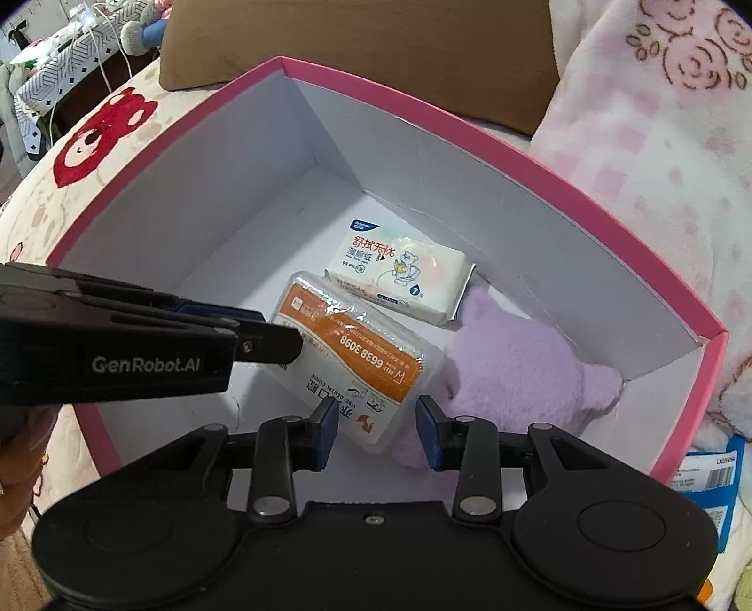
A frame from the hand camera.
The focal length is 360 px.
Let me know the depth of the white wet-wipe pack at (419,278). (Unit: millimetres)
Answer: 191mm.
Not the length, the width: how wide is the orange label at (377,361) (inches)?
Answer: 0.7in.
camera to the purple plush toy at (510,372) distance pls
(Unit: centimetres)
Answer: 17.3cm.
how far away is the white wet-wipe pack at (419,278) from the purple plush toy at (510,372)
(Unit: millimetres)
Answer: 69mm.
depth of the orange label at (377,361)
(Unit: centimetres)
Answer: 15.7cm.
